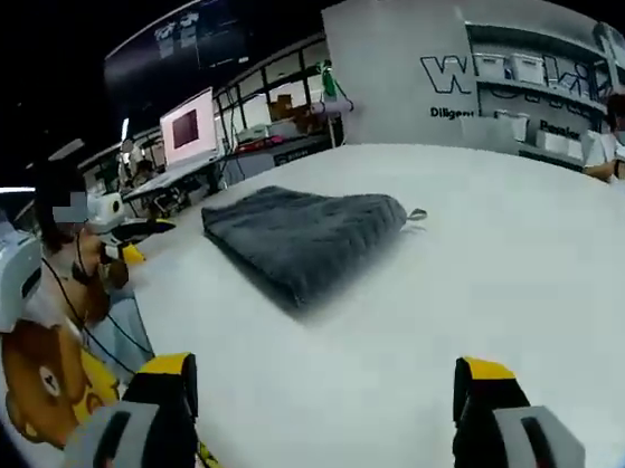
Comparing how far the spot at <377, 113> and the spot at <210, 389> are from the camera, the farther is the spot at <377, 113>.
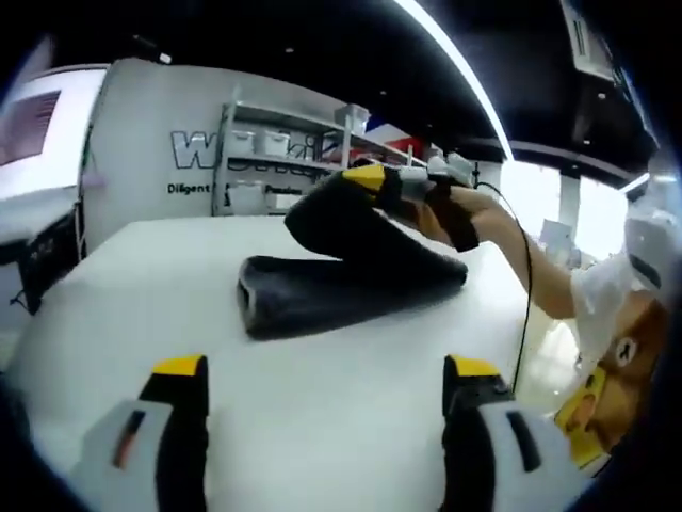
Comparing how far the spot at <217, 202> and the spot at <249, 235> are from the camera, the farther is the spot at <217, 202>.
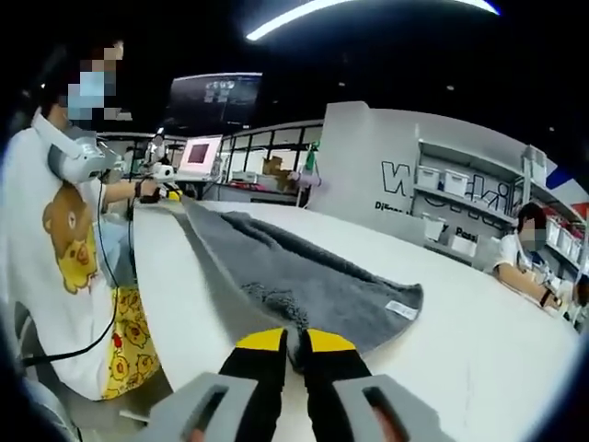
Comparing how far the spot at <448, 236> and the spot at <347, 250> are from the camera, the farther is the spot at <448, 236>.
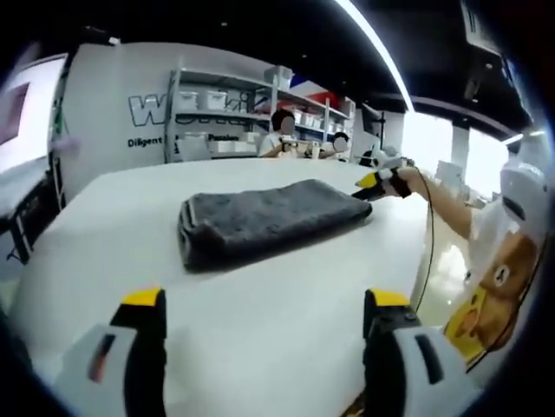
Comparing how far the spot at <251, 272> and the spot at <363, 97> are from the camera, the farther is the spot at <363, 97>.
